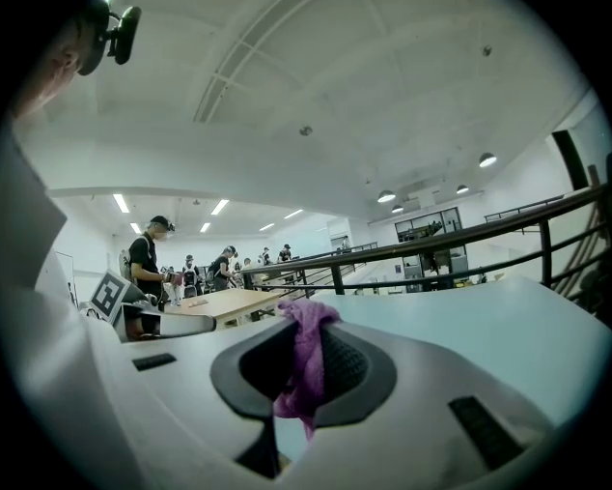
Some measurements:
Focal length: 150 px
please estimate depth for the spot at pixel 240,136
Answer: 207.7 centimeters
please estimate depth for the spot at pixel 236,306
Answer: 106.1 centimeters
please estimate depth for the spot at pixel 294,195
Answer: 293.5 centimeters
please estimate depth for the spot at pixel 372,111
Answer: 197.2 centimeters
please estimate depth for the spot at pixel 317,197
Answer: 345.6 centimeters
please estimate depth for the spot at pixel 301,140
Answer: 261.9 centimeters
